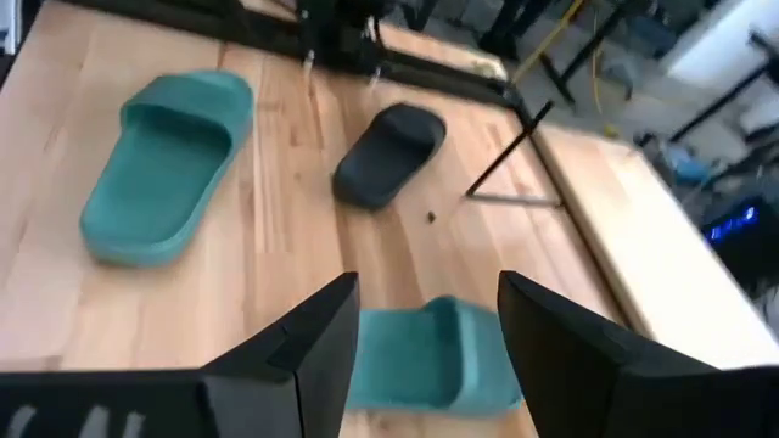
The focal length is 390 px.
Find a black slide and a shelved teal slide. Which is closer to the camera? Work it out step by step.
Black slide: pixel (398, 144), depth ≈ 53.9 cm
Shelved teal slide: pixel (188, 114), depth ≈ 38.0 cm
Compare the depths: 38.0 < 53.9
Answer: shelved teal slide
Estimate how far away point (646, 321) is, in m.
0.339
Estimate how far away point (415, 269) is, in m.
0.458
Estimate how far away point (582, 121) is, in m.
2.937
